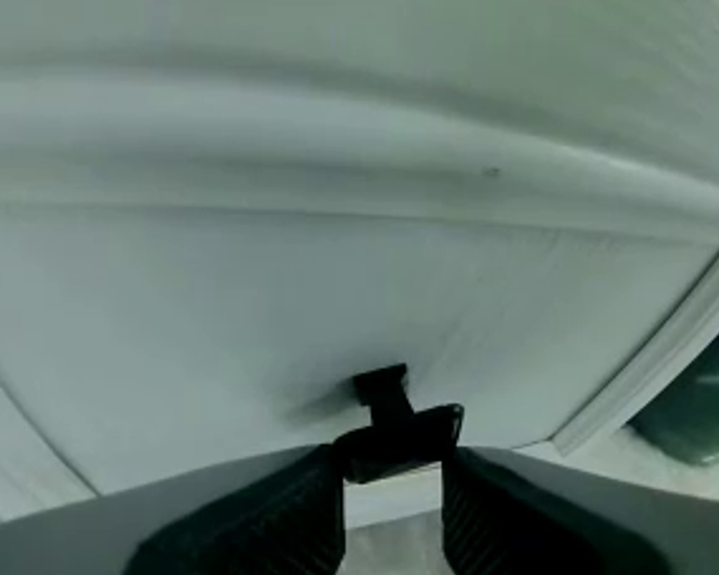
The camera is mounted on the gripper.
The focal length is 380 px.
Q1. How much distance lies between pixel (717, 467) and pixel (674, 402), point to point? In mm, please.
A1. Approx. 361 mm.

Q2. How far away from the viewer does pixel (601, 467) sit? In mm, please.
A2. Approx. 701 mm.

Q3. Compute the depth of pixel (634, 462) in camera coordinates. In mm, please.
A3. Approx. 711 mm.

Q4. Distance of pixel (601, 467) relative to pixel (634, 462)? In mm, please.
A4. Approx. 100 mm.

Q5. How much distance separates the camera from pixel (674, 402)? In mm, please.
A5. Approx. 624 mm.

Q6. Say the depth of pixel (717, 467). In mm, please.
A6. Approx. 697 mm.

